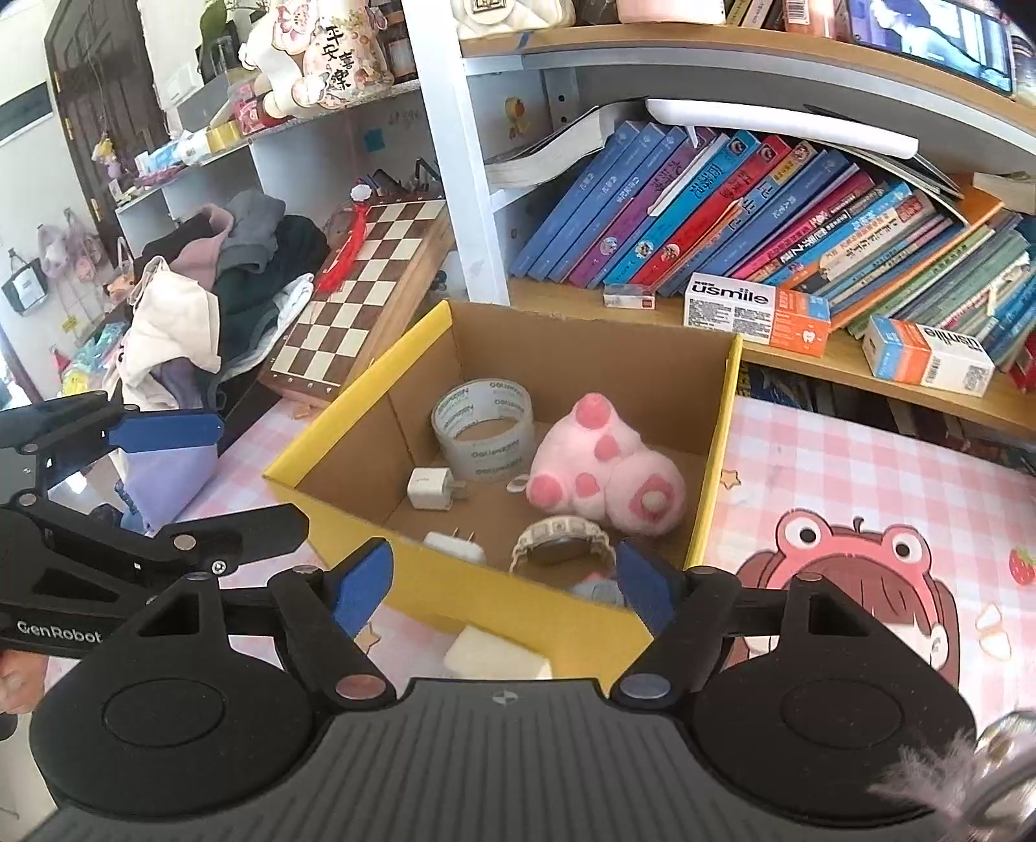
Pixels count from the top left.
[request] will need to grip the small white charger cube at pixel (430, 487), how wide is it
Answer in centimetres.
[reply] Maybe 4.3 centimetres.
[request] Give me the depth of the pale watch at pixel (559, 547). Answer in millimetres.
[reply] Roughly 299 millimetres from the viewpoint.
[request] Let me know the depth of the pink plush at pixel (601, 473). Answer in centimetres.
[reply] 30.0 centimetres.
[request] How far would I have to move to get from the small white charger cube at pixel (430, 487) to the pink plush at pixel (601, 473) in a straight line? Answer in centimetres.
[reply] Straight line: 13.3 centimetres.
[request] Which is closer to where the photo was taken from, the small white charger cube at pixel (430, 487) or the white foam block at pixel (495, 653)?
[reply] That's the white foam block.
